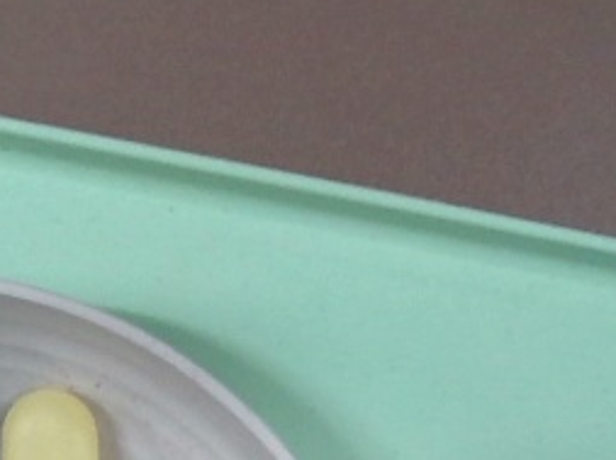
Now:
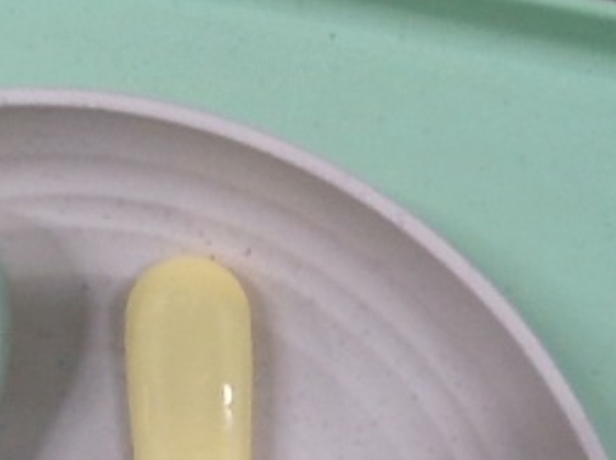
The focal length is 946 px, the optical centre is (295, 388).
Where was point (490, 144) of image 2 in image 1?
[294, 299]
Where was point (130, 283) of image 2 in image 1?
[7, 408]
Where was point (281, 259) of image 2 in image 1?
[125, 390]
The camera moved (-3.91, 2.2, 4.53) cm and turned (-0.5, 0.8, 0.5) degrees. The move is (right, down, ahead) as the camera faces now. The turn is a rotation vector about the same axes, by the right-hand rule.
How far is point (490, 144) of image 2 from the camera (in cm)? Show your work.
Match in image 1: (294, 299)
Lens distortion: small
Corrected for the turn = (294, 299) rotated by (0.5, -0.8, -0.5) degrees = (280, 291)
Parallax in x = 280 - 490 = -210 px
Pixels from centre = 280 - 295 = -15 px
Depth = (focal length * move right - pixels from centre * move ahead) / parallax = (946 * (-3.91) - (-15) * 4.53) / (-210) = (-3698.86 - (-67.95)) / (-210) = -3630.91 / (-210) = 17.3 cm
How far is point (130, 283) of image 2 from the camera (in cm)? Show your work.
Match in image 1: (7, 408)
Lens distortion: small
Corrected for the turn = (7, 408) rotated by (0.5, -0.8, -0.5) degrees = (-7, 402)
Parallax in x = -7 - 130 = -137 px
Pixels from centre = -7 - 295 = -302 px
Depth = (focal length * move right - pixels from centre * move ahead) / parallax = (946 * (-3.91) - (-302) * 4.53) / (-137) = (-3698.86 - (-1368.06)) / (-137) = -2330.8 / (-137) = 17.0 cm
